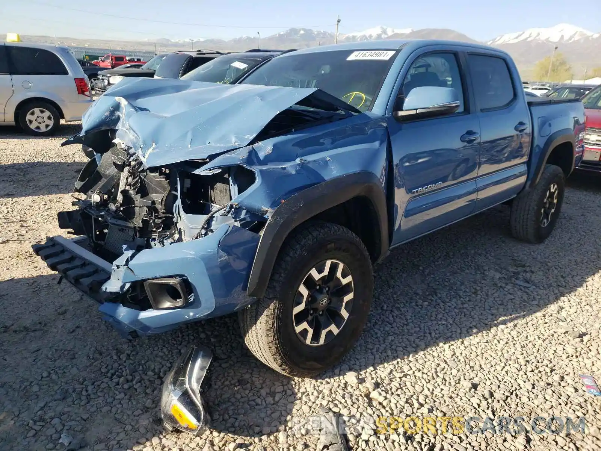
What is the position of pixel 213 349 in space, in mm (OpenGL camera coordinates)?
(-535, -761, -2906)

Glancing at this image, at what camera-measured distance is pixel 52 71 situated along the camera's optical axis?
9555 millimetres

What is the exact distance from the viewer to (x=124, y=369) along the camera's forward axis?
2691 mm

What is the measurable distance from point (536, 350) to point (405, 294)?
101 centimetres

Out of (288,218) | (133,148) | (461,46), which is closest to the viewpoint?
(288,218)

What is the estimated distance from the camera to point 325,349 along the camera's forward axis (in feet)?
8.73

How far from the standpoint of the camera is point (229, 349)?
2.91 meters

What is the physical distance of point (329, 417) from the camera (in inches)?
94.6

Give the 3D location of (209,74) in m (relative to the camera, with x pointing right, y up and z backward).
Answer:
(-1.59, 2.63, -8.27)

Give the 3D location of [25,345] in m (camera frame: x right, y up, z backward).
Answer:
(-1.66, -0.73, -2.85)

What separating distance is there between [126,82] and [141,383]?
6.69ft

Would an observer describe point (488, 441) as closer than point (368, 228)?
Yes

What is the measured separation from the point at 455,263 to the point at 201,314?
287cm

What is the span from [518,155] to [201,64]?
7.75 m

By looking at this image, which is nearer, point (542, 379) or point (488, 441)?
point (488, 441)

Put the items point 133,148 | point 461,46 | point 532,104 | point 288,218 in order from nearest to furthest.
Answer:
point 288,218, point 133,148, point 461,46, point 532,104

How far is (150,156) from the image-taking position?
2389mm

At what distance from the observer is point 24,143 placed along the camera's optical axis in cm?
891

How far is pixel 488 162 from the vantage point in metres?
3.77

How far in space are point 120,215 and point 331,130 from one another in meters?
1.38

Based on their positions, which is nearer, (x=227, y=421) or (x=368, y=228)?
(x=227, y=421)

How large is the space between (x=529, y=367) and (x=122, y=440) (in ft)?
7.70

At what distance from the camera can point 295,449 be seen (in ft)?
7.25
